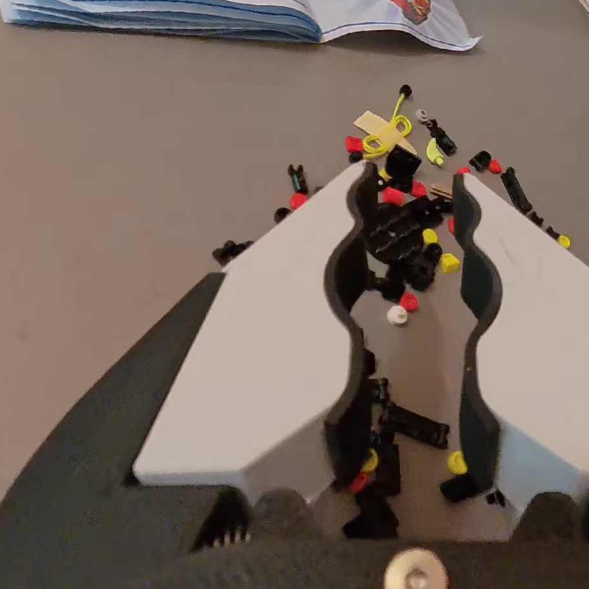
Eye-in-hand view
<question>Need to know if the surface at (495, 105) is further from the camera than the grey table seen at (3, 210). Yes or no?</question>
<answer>yes</answer>
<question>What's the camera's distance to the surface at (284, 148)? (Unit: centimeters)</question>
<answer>23.7 cm or so.</answer>
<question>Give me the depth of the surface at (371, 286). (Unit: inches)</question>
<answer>Looks like 8.6 in.</answer>
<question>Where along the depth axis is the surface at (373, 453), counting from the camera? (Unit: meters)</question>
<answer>Roughly 0.189 m.</answer>
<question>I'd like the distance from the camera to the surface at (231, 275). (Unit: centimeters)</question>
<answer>Around 10.1 cm.</answer>
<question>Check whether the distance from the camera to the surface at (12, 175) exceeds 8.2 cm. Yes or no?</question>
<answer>yes</answer>
